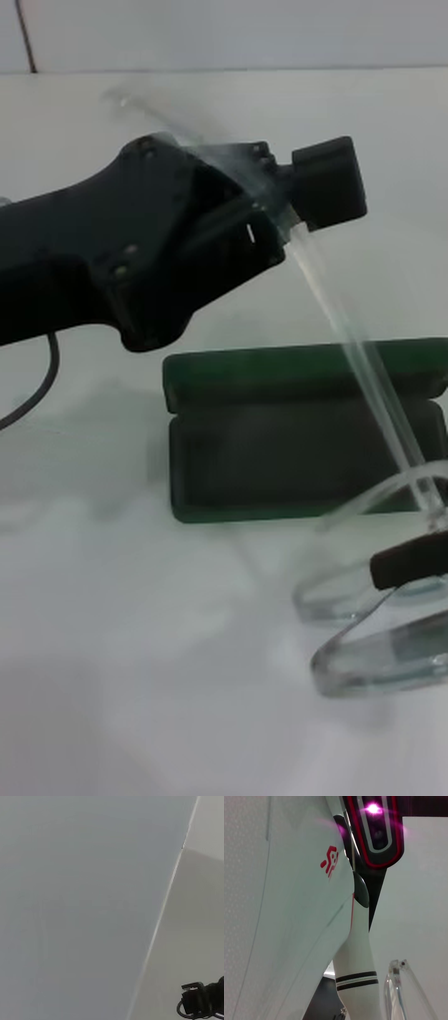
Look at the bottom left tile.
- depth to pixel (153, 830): 90 centimetres.
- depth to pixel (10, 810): 90 centimetres.
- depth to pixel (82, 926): 83 centimetres.
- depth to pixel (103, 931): 83 centimetres.
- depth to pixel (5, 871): 86 centimetres.
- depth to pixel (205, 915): 203 centimetres.
